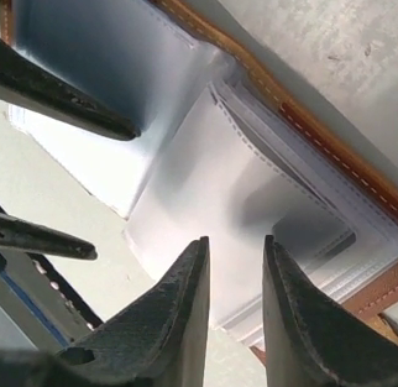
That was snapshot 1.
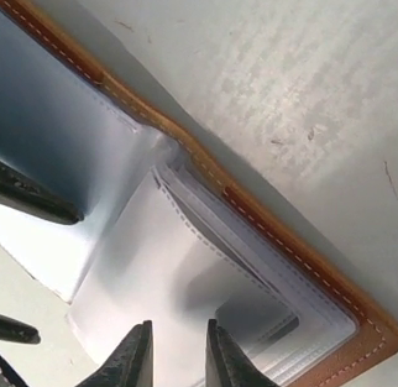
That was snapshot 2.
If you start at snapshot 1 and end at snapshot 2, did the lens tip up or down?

up

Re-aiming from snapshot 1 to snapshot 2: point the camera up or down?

up

